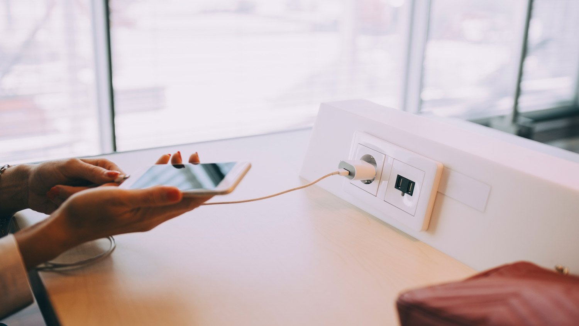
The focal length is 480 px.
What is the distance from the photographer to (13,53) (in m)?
1.76

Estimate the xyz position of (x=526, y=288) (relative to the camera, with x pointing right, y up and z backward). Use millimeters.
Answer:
(203, -107, -409)

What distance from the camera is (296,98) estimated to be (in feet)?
8.34

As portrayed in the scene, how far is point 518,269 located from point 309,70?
213 centimetres

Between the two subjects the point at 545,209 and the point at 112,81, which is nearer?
the point at 545,209

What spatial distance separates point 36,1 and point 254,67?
97 cm

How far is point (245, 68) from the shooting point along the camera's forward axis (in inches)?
91.1

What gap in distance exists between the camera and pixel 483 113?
106 inches

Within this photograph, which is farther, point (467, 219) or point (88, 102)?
point (88, 102)

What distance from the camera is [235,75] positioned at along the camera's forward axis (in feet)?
7.54

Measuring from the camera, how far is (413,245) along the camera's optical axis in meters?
0.71

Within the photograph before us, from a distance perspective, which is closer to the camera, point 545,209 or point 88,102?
point 545,209

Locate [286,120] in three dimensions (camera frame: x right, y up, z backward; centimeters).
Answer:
(-1, 23, -255)

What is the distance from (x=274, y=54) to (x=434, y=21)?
0.92 m

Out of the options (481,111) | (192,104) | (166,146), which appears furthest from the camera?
(481,111)

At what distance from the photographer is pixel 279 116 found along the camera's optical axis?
252 centimetres

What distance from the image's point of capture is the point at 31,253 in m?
0.57

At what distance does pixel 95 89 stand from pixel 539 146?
1.52 meters

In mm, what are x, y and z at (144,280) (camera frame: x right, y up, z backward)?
(-186, -151, -614)

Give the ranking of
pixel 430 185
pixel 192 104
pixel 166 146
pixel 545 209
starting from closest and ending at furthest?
pixel 545 209 < pixel 430 185 < pixel 166 146 < pixel 192 104

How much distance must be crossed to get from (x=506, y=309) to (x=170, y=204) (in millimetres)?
395

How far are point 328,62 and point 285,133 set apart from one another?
143 centimetres

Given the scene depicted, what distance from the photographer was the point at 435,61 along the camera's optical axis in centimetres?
271
